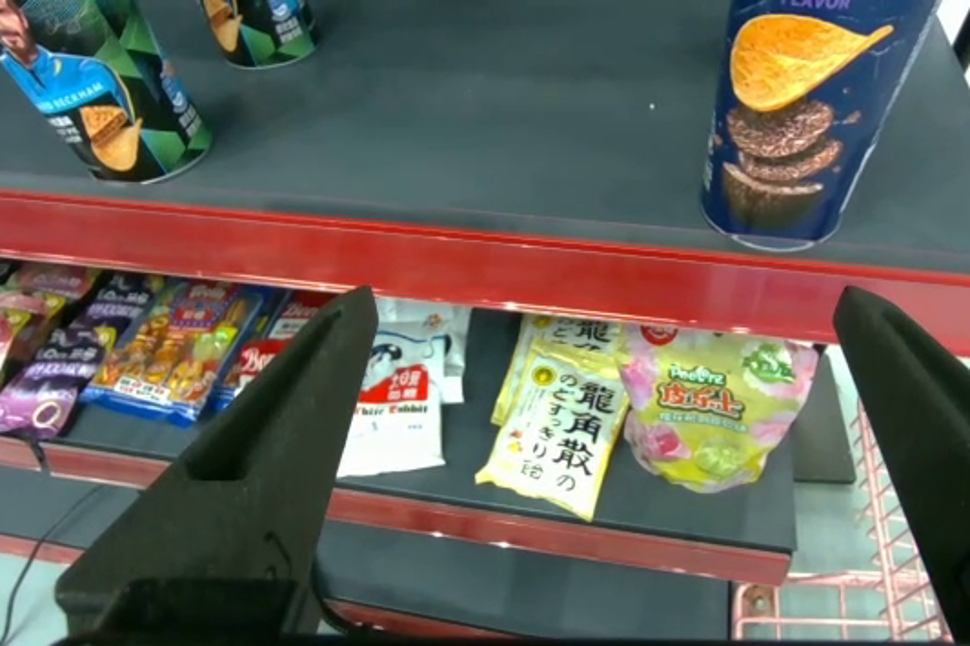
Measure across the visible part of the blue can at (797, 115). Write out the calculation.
Actual size ≈ 6.0 cm
Edges: (717, 102), (880, 129)
Size in pixels = √((880 − 717)² + (129 − 102)²) = 165 px
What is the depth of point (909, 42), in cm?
19.3
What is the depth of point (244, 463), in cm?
8.3
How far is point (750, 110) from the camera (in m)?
0.215
